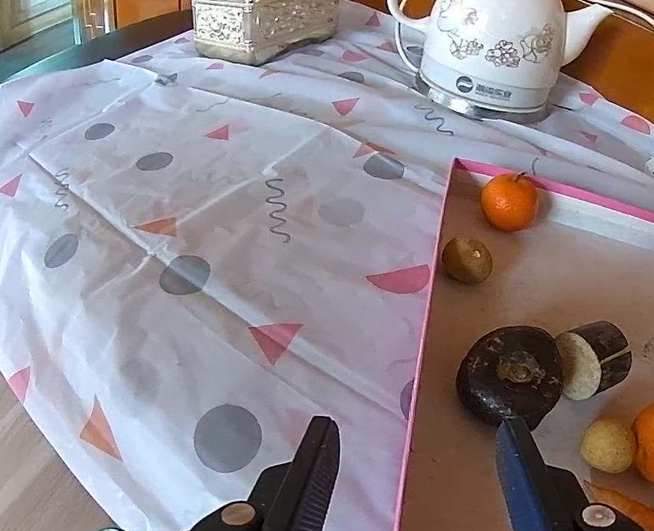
Q: Next: depth of the spot at (191, 501) minus depth of the spot at (568, 502).
(A) 6.9 cm (B) 10.0 cm
A: (B) 10.0 cm
Q: Which is more close to camera, the spot at (59, 516) or the spot at (92, 19)?
(A) the spot at (59, 516) (B) the spot at (92, 19)
A: (A) the spot at (59, 516)
Q: Can you tell how far the spot at (404, 117) is from the camera?
(A) 39.4 cm (B) 23.1 cm
A: (A) 39.4 cm
